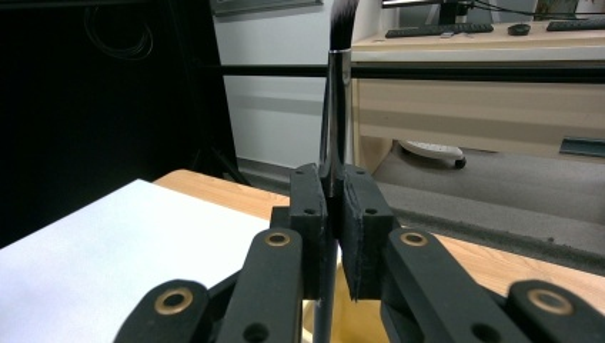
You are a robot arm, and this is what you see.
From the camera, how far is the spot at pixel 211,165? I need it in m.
Around 1.67 metres.

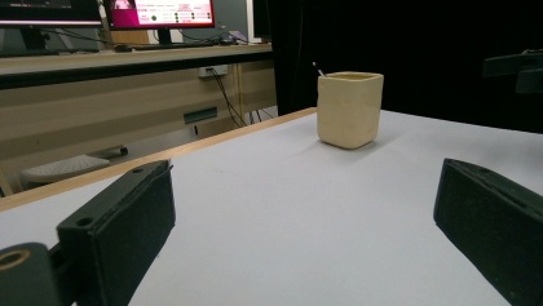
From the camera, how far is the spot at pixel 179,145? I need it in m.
Around 2.11 metres.

